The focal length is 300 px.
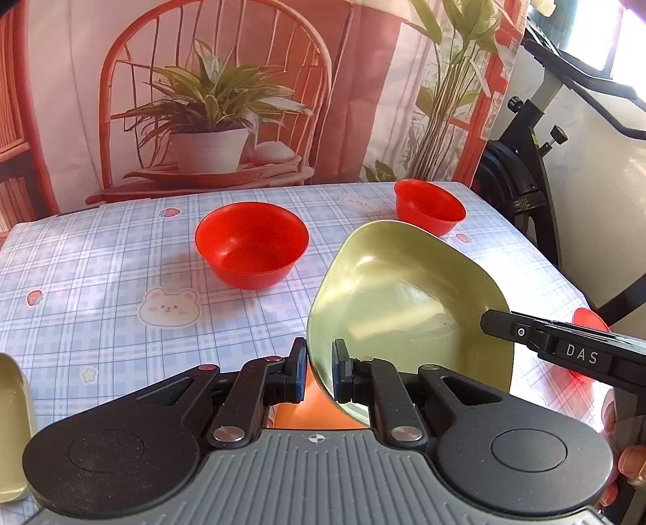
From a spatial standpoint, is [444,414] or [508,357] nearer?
[444,414]

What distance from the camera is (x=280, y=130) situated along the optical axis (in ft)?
1.711

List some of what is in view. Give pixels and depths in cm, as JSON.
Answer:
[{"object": "table", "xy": [101, 283], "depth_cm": 28.5}, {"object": "green plate", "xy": [408, 307], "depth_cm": 19.2}]

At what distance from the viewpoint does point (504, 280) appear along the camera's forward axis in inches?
15.76

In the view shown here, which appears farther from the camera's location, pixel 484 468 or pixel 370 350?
pixel 370 350

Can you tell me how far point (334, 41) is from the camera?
0.413 m

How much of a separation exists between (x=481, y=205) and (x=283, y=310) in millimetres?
505

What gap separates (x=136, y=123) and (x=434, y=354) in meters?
0.530

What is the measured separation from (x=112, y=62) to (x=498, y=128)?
1064 millimetres

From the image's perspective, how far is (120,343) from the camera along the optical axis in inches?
9.54

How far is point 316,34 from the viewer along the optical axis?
0.395 meters

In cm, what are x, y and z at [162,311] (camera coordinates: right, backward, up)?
(-15.7, -27.8, -3.9)

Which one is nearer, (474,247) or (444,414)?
(444,414)

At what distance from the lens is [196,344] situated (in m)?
0.261

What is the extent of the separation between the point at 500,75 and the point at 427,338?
2.571ft

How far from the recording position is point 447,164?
0.714 meters

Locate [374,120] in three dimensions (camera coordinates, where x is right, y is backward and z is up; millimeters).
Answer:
(122, -575, 324)

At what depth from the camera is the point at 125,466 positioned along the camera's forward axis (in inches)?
1.60
